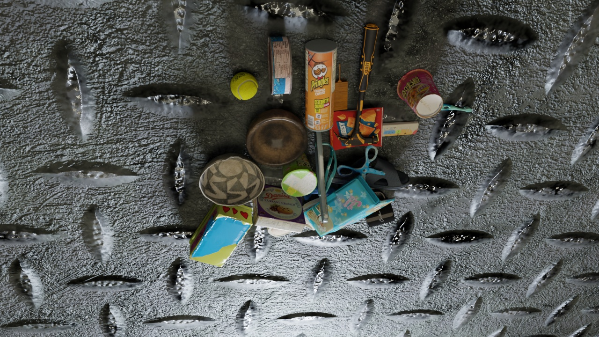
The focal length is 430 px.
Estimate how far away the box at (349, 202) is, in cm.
123.3
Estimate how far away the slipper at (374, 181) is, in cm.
124.3
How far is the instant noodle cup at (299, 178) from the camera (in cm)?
120.1
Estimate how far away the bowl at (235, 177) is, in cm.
119.6
